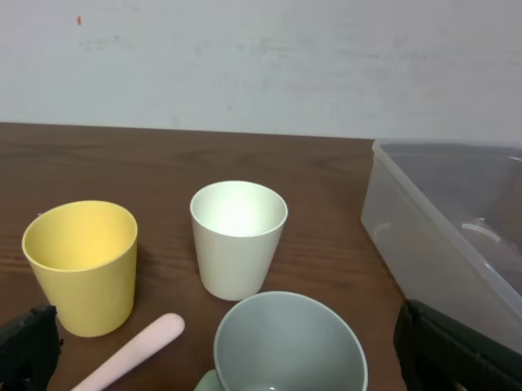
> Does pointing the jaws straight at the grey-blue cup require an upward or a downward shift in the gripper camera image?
Down.
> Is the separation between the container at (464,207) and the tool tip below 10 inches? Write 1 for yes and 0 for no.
0
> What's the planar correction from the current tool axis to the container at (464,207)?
Right: 11.3 inches; down: 4.8 inches.
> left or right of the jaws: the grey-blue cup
Right.
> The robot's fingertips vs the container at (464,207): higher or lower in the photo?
Lower.
